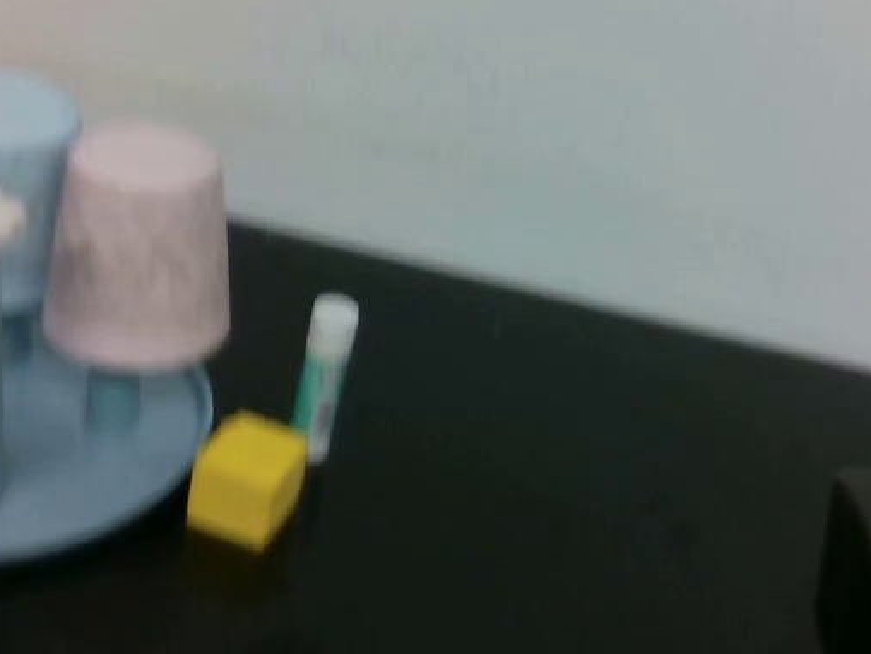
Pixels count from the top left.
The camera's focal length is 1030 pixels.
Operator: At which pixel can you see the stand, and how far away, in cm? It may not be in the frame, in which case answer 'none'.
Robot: (101, 457), 39 cm
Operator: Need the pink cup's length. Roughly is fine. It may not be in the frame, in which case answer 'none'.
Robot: 9 cm
